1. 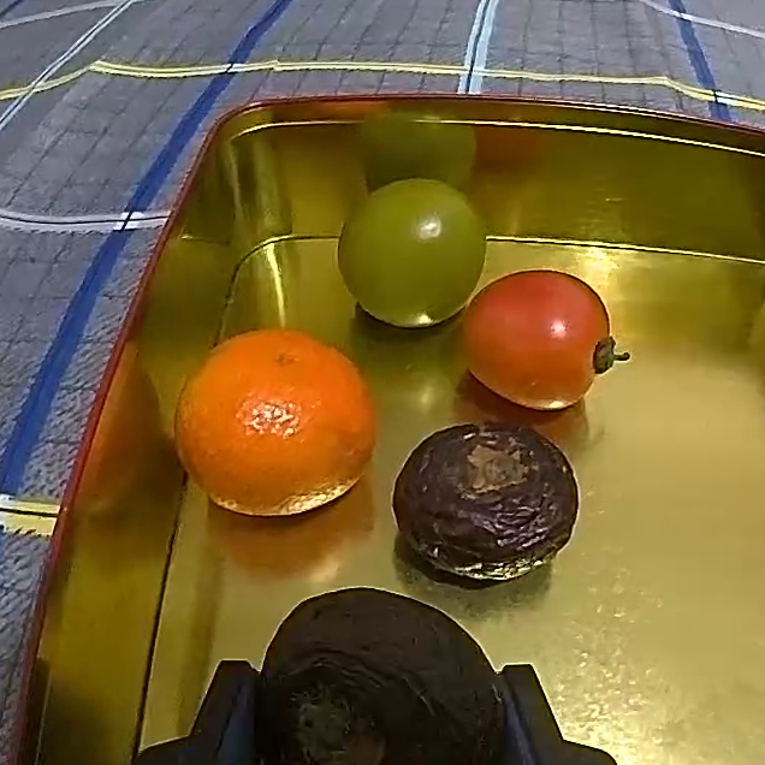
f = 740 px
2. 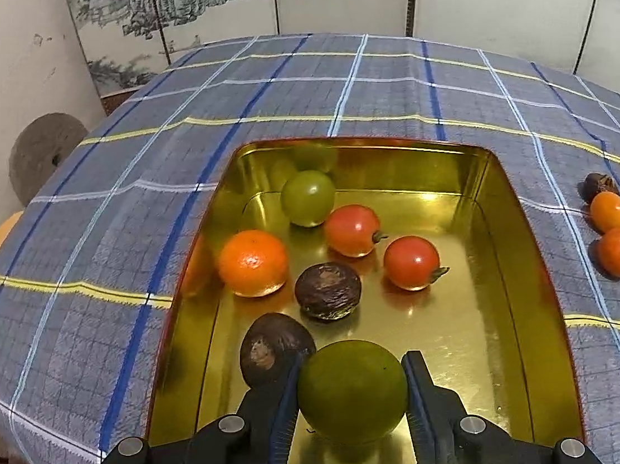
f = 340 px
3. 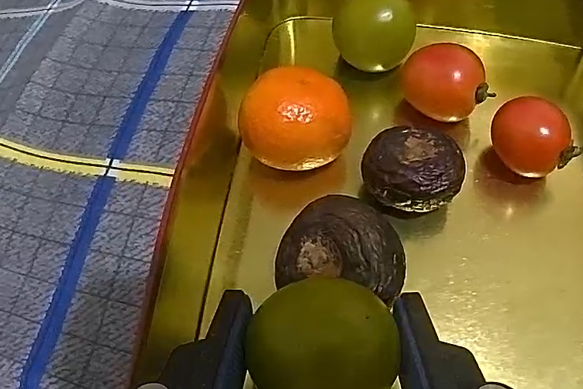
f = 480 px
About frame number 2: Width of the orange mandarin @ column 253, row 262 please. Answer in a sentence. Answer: The real-world width of the orange mandarin @ column 253, row 262 is close to 4.0 cm.
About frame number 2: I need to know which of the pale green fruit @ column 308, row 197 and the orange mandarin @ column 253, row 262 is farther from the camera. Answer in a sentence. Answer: Comparing the orange mandarin @ column 253, row 262 and the pale green fruit @ column 308, row 197, the more distant object is the pale green fruit.
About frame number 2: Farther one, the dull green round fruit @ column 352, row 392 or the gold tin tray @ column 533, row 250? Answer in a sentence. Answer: From the camera's viewpoint, the farther of the dull green round fruit @ column 352, row 392 and the gold tin tray @ column 533, row 250 is the gold tin tray.
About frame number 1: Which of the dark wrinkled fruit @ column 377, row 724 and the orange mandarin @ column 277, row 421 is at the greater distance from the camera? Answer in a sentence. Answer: Between the orange mandarin @ column 277, row 421 and the dark wrinkled fruit @ column 377, row 724, the one that lies farther from the camera is the orange mandarin.
